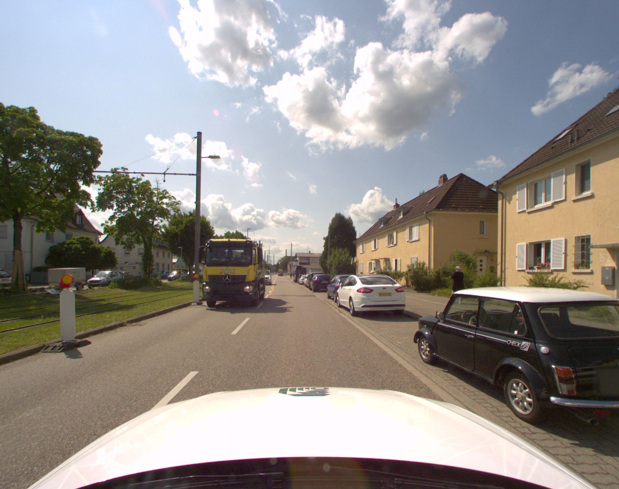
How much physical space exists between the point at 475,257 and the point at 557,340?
1889 cm

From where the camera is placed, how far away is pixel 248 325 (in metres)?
8.81

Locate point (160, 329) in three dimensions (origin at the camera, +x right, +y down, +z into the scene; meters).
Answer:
(-4.19, 2.35, 8.28)

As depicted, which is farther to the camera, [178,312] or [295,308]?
[295,308]

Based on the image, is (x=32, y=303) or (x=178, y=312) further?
(x=32, y=303)

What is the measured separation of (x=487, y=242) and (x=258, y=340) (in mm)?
23759

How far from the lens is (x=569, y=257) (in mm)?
13076

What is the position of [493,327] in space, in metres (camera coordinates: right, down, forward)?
(2.29, 1.04, 3.84)

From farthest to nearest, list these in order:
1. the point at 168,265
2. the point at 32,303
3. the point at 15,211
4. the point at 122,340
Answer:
1. the point at 168,265
2. the point at 15,211
3. the point at 32,303
4. the point at 122,340

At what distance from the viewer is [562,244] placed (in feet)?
44.1

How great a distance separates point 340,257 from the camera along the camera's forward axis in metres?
50.8

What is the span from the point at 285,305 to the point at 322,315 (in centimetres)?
398

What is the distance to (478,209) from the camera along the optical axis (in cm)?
2462

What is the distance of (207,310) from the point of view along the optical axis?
12516 millimetres

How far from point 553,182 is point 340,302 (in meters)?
10.7

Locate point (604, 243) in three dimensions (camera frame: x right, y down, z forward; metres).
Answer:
(10.18, -0.01, 11.04)

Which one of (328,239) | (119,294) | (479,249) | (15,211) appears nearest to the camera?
(15,211)

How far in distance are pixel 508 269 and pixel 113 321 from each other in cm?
1827

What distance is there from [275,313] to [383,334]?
5122 millimetres

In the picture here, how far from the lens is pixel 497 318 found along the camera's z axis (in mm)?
3790

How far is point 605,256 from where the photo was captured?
11.6m

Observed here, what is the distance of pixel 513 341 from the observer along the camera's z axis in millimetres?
3252
